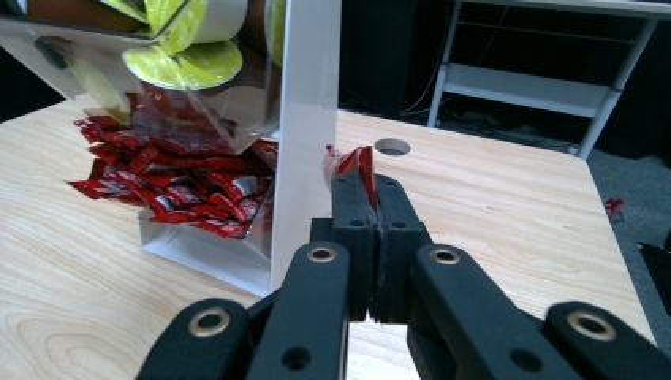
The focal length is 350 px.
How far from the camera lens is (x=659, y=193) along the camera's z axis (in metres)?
1.58

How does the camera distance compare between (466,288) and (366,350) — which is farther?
(366,350)

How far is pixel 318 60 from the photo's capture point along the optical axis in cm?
23.8

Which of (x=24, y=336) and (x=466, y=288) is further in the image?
(x=24, y=336)

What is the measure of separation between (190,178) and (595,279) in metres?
0.34

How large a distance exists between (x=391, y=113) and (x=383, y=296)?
166.8 centimetres

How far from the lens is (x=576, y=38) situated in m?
1.52

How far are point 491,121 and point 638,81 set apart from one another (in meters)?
0.67

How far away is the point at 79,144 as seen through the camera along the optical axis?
0.46m

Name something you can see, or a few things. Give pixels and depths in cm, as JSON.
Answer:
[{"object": "white wall", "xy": [306, 119], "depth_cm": 24.5}]

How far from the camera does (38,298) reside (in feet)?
0.88

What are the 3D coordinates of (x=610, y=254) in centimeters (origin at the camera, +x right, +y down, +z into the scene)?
(25.9, 6.1, 32.1)

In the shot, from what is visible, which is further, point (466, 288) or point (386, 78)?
point (386, 78)

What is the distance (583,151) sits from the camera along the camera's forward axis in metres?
1.61

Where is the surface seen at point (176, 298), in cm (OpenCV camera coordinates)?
(-12.5, 8.6, 27.0)

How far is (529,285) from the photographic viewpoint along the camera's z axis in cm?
28.8

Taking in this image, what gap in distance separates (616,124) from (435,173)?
1944mm

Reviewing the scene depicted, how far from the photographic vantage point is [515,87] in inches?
63.57
